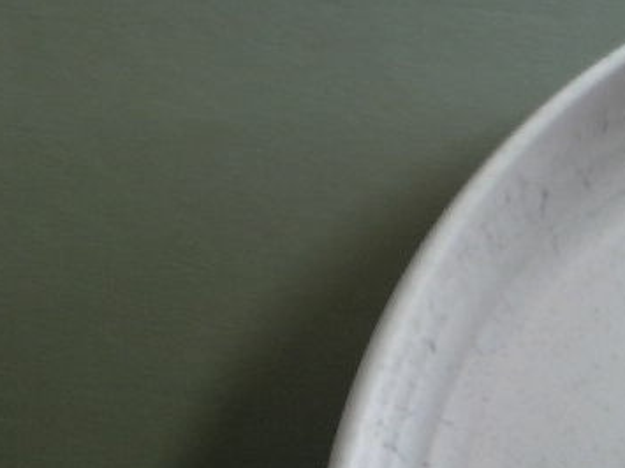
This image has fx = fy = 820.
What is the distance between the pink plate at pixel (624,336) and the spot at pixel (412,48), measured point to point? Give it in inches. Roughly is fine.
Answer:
Around 3 in
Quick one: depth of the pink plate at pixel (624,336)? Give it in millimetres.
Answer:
Around 166 mm
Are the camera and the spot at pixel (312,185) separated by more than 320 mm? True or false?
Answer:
False
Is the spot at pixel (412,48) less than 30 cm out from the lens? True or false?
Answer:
True
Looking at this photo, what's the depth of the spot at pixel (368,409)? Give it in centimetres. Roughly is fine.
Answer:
Around 15 cm
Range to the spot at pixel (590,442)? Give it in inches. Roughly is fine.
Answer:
Around 6 in
